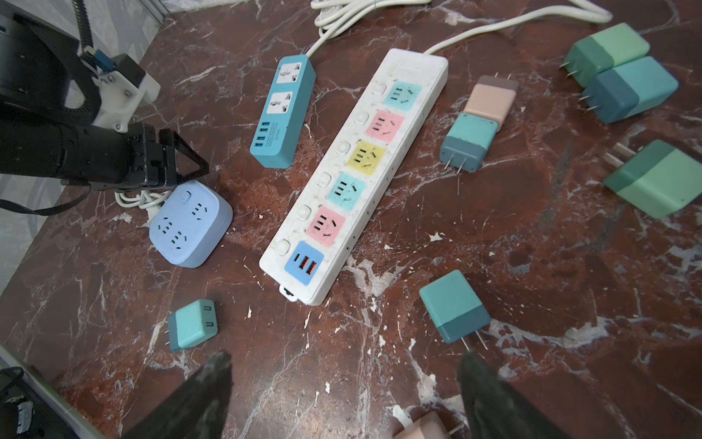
If a tool sweeps the light blue square socket at pixel column 190, row 224 rightward in the camera image, does the light blue square socket at pixel column 190, row 224 get closer to the white multi-colour power strip at pixel column 353, row 171?
1: no
2: yes
2

Interpolating halfway from the light blue square socket at pixel column 190, row 224 toward the white multi-colour power strip at pixel column 353, row 171, is the new point to the left or right of where you started?
1: right
2: left
1

If this photo were flipped upside down, would the light blue square socket at pixel column 190, row 224 appear above the teal plug at pixel column 194, row 323?
1: yes
2: no
2

